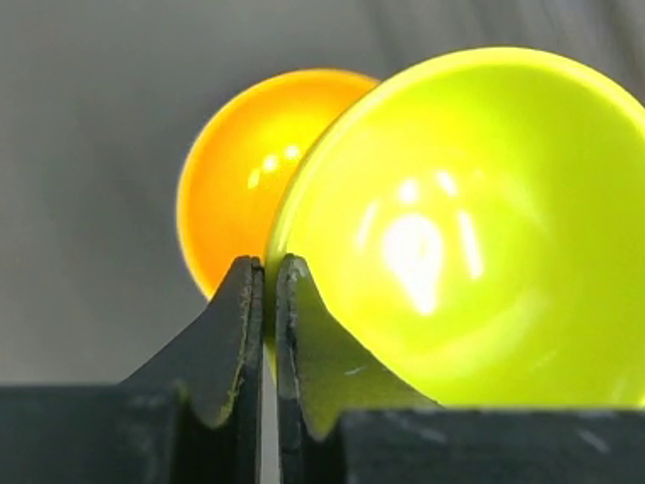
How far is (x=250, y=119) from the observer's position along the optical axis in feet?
0.90

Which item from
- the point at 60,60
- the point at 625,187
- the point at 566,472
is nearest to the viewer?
the point at 566,472

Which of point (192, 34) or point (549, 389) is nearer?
point (549, 389)

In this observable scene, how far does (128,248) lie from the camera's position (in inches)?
12.57

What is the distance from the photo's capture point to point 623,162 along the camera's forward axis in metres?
0.17

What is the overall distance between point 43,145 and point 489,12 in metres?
0.23

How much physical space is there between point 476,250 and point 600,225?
0.03 meters

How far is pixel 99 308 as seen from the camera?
31.9cm

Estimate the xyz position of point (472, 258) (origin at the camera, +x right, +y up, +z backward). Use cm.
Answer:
(4.3, -0.5, -19.6)

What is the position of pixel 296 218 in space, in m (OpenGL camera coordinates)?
(-0.006, 0.005, -0.145)

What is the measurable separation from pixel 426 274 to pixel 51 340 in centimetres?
20.7

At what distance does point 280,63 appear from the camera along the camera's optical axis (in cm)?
32.2

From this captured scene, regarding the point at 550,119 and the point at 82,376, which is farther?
the point at 82,376

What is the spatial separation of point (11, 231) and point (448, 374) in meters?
0.23

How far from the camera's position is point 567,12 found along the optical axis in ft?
1.09

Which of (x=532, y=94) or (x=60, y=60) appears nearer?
(x=532, y=94)

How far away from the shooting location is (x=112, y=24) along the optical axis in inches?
12.37

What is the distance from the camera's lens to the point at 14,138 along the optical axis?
0.31m

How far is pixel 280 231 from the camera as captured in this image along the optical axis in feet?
0.47

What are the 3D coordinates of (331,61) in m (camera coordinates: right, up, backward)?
(0.004, 0.089, -0.324)

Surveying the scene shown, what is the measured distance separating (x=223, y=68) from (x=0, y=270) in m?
0.15

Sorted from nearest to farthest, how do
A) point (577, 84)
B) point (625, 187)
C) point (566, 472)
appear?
point (566, 472) < point (577, 84) < point (625, 187)

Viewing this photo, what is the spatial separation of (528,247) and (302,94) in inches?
4.65
